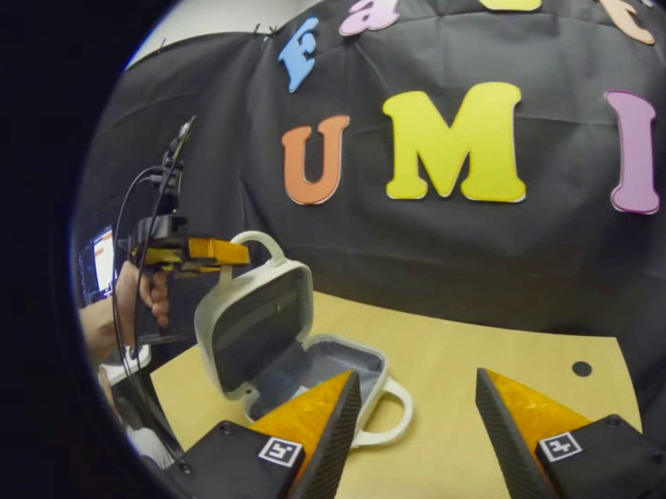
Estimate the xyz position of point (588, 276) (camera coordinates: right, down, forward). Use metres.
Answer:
(0.572, 0.055, 0.485)

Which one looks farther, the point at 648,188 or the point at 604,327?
the point at 604,327

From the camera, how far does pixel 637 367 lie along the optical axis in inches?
15.89

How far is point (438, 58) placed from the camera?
622mm

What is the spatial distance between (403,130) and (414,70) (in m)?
0.219

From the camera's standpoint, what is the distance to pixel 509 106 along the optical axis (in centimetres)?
53.1

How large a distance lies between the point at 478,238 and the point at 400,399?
18.12 inches

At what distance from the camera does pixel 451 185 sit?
680 mm

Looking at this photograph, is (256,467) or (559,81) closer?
(256,467)

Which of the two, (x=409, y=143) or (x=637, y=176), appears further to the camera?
(x=409, y=143)

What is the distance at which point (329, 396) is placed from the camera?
0.117m

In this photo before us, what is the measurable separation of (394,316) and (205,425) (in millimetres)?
624

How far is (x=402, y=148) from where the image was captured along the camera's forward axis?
2.467ft

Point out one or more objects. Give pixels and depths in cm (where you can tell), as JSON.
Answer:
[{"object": "lit screen", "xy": [101, 259]}, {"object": "small white suitcase", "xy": [288, 360], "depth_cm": 54.5}, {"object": "light wooden table", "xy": [451, 468], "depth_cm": 29.7}]

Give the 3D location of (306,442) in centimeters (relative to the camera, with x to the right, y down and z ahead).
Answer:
(-1.4, 7.5, 8.3)

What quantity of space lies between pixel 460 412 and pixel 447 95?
82.3cm

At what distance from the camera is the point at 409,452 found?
0.352m

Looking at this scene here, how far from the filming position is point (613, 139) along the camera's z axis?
0.381 meters
